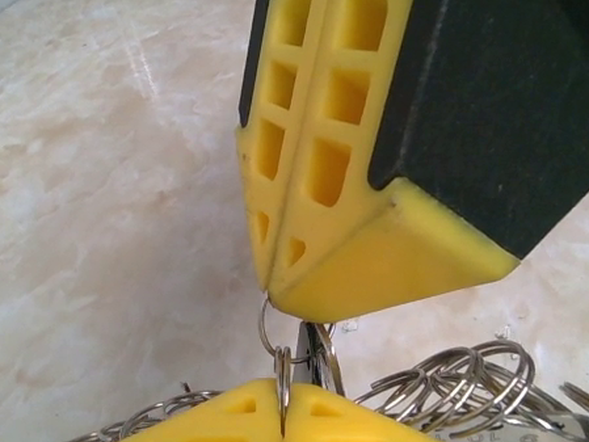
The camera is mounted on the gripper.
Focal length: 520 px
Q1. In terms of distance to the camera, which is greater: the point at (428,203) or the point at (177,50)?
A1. the point at (177,50)

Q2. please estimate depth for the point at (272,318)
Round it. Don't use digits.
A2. twenty-seven centimetres

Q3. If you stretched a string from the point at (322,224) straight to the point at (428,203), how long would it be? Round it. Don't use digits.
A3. two centimetres

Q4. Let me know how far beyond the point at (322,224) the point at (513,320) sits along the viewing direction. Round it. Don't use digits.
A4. seventeen centimetres

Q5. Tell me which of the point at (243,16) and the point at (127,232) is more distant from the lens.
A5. the point at (243,16)

